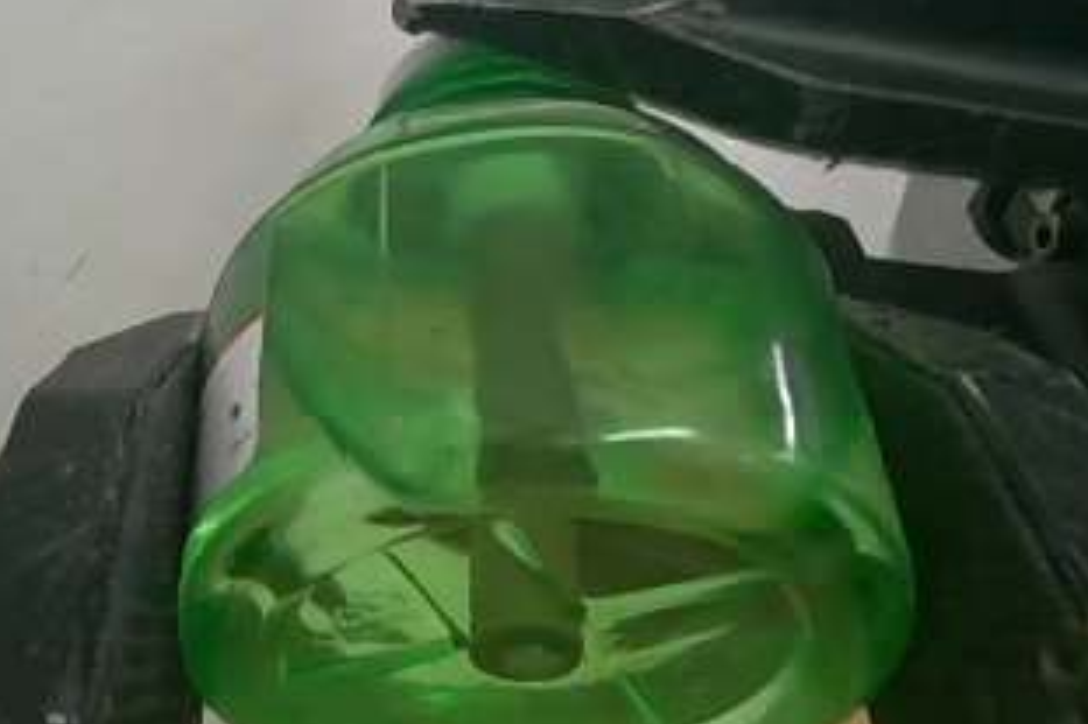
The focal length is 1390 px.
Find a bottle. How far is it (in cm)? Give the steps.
Position in the image: (547, 536)
Edge pixels: (203, 397), (878, 466)
Apparent span = √((878 − 203)² + (466 − 397)²) = 679 px
Actual span ≈ 3.7 cm
Distance = focal length × actual span / apparent span = 1390 × 3.7 / 679 = 7.6 cm
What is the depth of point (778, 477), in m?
0.068
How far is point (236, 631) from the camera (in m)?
0.075
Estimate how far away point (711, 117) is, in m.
0.091
